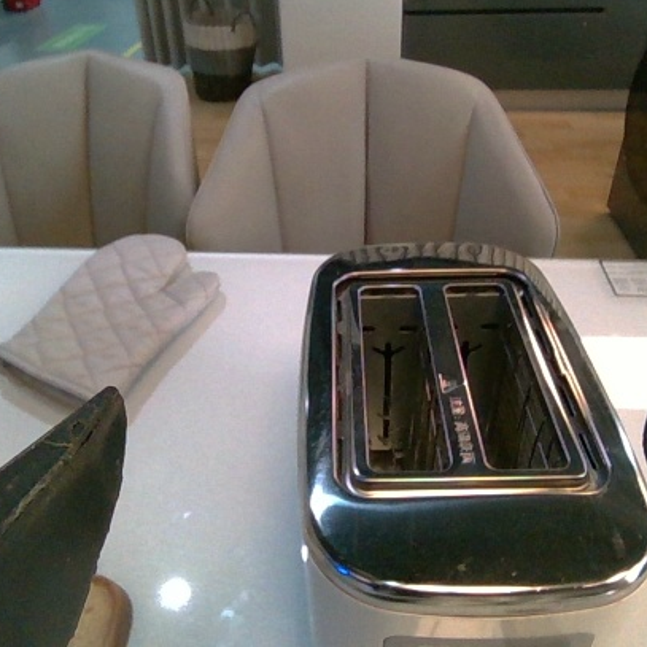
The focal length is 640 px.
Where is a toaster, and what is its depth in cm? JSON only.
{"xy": [479, 511], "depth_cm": 26.0}
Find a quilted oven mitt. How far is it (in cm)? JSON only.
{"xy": [135, 293], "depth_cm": 68.7}
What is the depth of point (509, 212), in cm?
86.1
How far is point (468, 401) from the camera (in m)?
0.32
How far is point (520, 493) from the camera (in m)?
0.27
